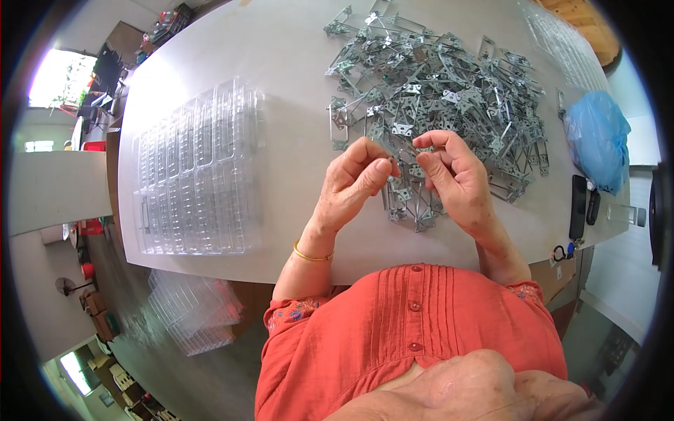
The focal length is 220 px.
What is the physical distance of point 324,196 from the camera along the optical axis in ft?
0.867

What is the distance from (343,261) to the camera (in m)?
0.406

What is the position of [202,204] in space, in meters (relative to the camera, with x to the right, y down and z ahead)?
(-0.276, -0.023, 0.376)

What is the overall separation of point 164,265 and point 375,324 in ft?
2.118

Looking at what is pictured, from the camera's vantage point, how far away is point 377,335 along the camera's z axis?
0.215 m

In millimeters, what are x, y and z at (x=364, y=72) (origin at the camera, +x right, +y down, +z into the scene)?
(49, -269, 335)

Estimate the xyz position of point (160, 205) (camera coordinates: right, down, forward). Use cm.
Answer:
(-44.1, -2.6, 40.0)

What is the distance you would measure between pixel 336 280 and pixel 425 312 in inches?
8.25

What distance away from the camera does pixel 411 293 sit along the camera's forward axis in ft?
0.831

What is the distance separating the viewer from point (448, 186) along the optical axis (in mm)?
220

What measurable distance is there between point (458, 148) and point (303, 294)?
32.3cm

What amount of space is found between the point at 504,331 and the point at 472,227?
138mm

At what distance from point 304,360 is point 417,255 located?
27.5 cm

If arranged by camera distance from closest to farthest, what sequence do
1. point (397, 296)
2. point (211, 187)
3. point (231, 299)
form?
point (397, 296) < point (211, 187) < point (231, 299)

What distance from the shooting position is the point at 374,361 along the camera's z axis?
189mm

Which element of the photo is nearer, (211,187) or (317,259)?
(317,259)

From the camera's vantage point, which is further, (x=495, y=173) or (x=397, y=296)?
(x=495, y=173)

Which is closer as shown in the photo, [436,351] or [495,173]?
[436,351]

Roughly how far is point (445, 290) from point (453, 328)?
2.26 inches

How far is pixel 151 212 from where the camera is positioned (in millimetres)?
407

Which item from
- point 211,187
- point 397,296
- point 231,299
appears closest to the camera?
point 397,296

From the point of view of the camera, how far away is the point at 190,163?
373 millimetres

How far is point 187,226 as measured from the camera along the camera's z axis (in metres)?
0.388
